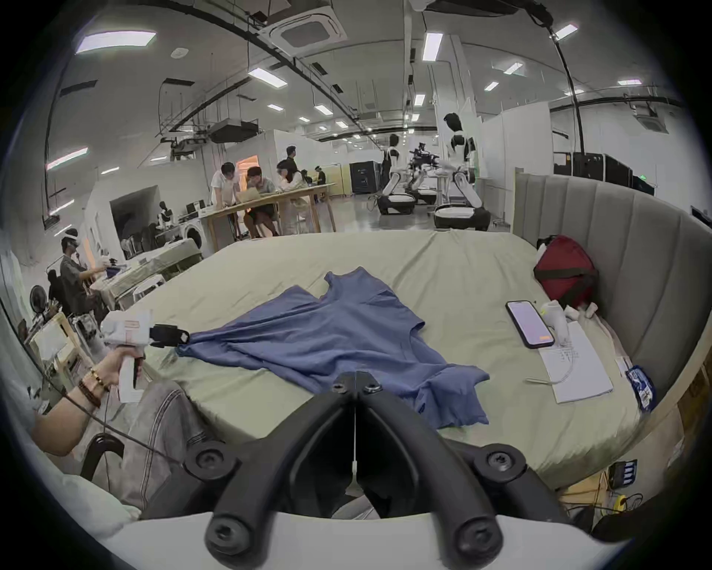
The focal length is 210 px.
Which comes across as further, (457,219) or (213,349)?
(457,219)

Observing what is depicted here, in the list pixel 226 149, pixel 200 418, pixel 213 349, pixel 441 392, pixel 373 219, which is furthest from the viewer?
pixel 226 149

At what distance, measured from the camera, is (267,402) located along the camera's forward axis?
0.31 metres

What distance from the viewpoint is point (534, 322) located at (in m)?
0.38

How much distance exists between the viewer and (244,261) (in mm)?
1033

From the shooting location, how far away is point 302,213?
9.179 ft

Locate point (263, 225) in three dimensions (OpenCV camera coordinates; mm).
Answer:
(-1381, -895, 2859)

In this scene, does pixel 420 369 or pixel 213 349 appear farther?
pixel 213 349

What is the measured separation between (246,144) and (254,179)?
531.2 centimetres

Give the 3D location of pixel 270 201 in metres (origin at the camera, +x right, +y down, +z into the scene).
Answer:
(-0.948, -0.927, 2.087)

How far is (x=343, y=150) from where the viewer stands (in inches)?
274.71

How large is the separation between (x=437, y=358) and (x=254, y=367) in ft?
1.18

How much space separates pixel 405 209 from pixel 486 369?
151.27 inches

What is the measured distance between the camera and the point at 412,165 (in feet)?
11.52

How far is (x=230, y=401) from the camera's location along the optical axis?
0.31 metres

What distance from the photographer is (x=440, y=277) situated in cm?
62.3

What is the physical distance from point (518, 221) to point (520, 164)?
6.964ft

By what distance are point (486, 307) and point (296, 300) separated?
52.2 cm

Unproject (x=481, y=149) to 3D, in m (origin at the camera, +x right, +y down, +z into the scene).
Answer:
(2.272, -2.454, 2.837)

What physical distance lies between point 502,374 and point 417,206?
185.28 inches

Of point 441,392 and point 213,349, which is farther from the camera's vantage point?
point 213,349

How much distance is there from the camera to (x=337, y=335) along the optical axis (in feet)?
1.43

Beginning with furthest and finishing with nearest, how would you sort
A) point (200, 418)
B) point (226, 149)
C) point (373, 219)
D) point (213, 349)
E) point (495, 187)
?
point (226, 149)
point (373, 219)
point (495, 187)
point (213, 349)
point (200, 418)
